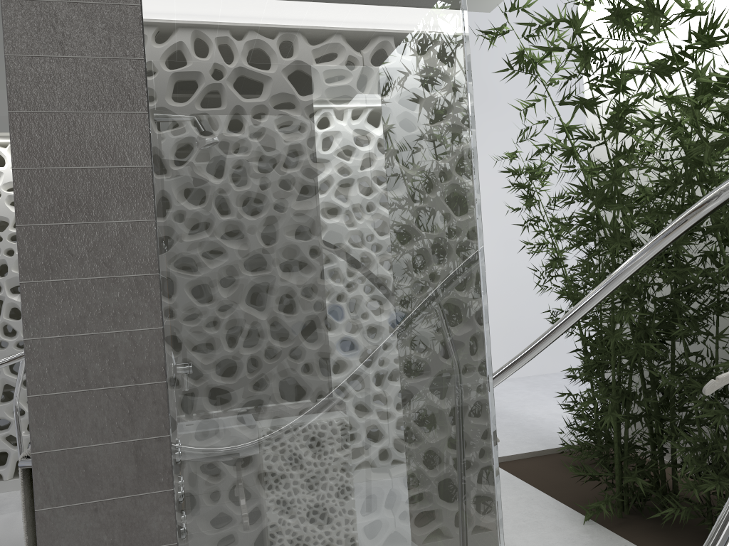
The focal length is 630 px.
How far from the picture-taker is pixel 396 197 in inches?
68.3

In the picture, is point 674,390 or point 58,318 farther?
point 674,390

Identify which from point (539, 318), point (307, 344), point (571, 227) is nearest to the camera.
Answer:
point (307, 344)

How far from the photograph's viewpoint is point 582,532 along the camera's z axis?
3.96 metres

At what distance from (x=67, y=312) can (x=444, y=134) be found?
109cm

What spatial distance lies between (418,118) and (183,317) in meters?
0.83

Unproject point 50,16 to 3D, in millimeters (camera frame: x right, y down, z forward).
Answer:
(-746, -611, 1502)

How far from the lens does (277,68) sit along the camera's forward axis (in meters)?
1.65

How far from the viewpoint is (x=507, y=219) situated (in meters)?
9.56

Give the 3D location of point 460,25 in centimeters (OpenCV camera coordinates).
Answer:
(27, -70, 180)

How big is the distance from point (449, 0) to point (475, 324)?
36.4 inches

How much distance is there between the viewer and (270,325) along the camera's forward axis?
5.35ft

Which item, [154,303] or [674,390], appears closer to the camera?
[154,303]

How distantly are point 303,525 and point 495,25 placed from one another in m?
9.32

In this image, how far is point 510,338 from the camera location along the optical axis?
9534 mm

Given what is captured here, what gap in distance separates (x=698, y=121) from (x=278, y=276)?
2.90m

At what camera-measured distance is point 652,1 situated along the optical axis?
3384 mm

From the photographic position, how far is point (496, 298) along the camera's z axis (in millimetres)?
9482

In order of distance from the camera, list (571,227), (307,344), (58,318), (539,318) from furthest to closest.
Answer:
(539,318) → (571,227) → (307,344) → (58,318)

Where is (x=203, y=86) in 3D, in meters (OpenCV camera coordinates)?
(-0.41, -0.47, 1.60)

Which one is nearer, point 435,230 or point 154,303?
point 154,303

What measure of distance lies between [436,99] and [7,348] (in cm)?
526

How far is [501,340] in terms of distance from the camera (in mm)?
9485
